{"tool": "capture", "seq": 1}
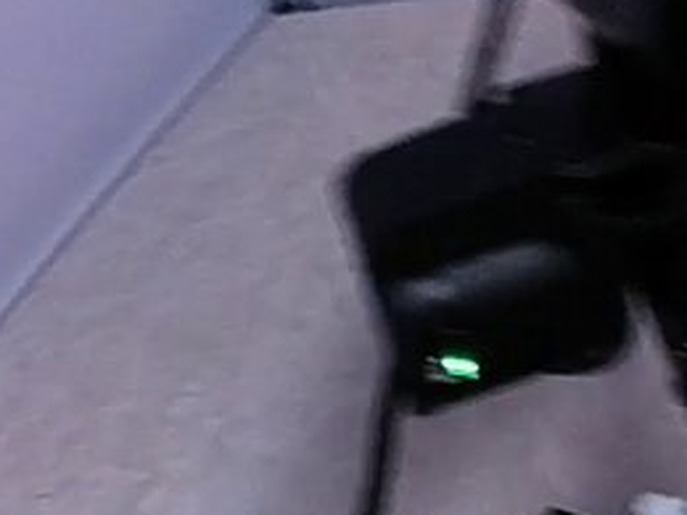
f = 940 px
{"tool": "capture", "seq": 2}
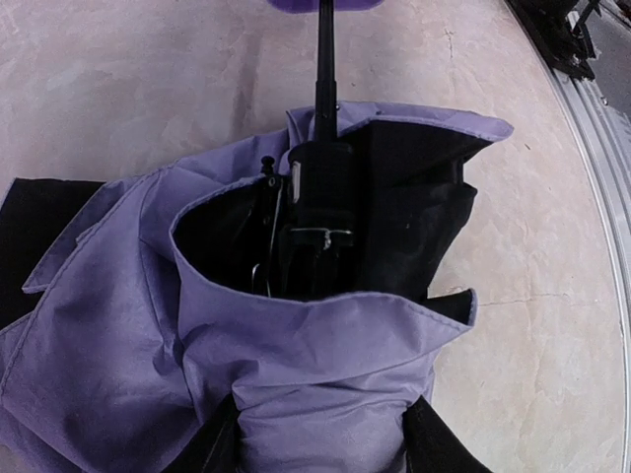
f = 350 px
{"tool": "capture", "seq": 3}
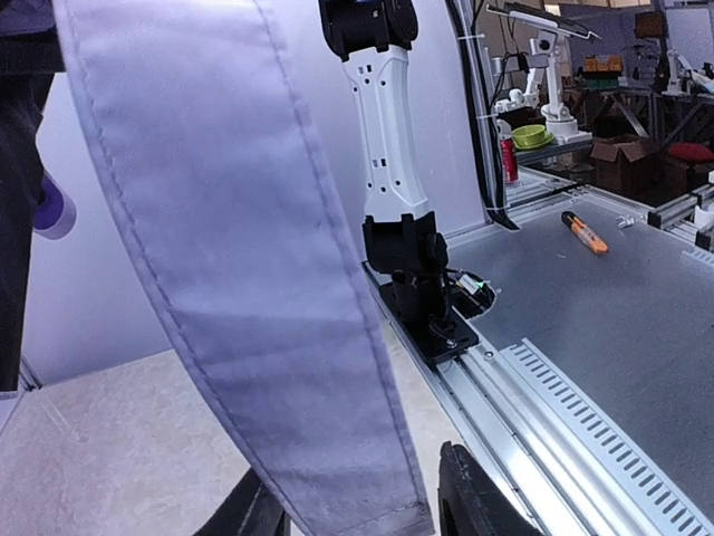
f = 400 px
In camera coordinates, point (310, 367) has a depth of 68 millimetres.
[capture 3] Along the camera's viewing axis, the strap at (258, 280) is 63 millimetres out.
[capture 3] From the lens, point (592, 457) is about 267 millimetres away.
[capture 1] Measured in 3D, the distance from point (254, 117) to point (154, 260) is 150 millimetres.
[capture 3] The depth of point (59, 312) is 596 millimetres.
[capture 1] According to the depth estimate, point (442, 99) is 592 millimetres from the camera.
